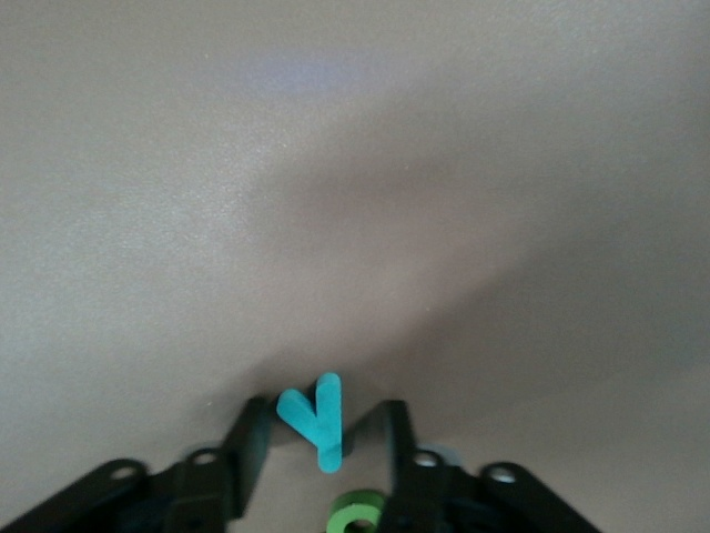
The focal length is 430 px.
Q: Tell me how far into the scene the spot at pixel 282,127 sits, measured from the camera. (in cm)
A: 13.8 cm
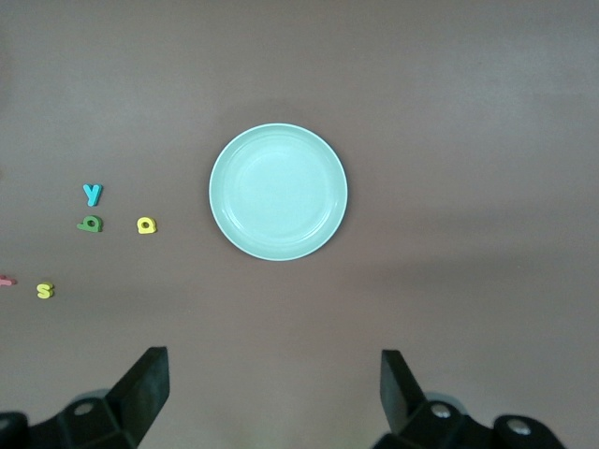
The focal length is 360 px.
Q: Tell me how far into the scene the green plate at 278,192 sits, measured from the camera. (in cm)
A: 54.1 cm
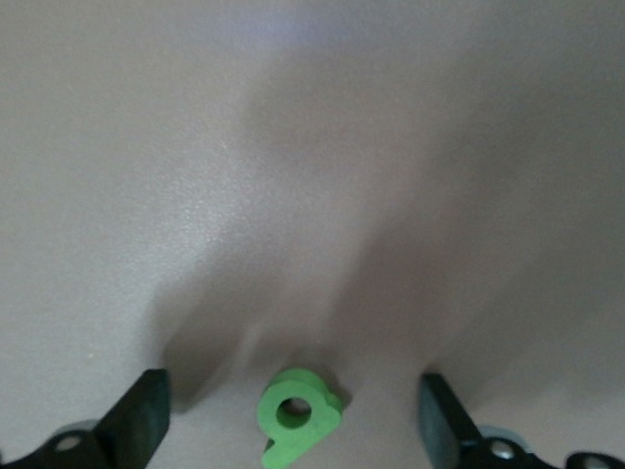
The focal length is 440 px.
Q: Tell me how far into the scene the green rounded letter at 296,417 sits, measured from the camera. (in cm)
A: 14.7 cm
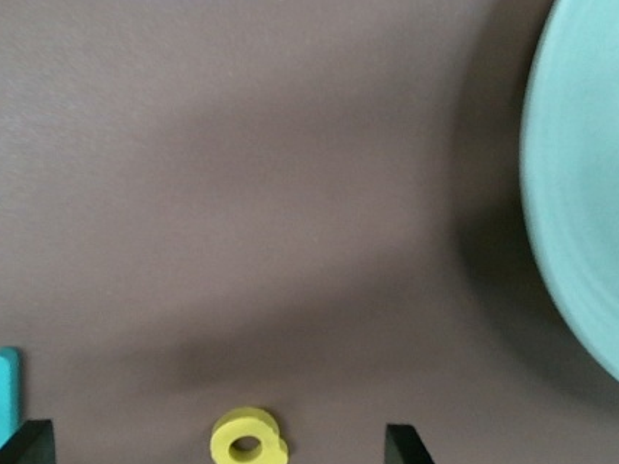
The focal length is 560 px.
Q: Tell me how far into the scene the yellow rounded letter at 248,444 sits, measured from the camera. (in cm)
A: 20.1 cm
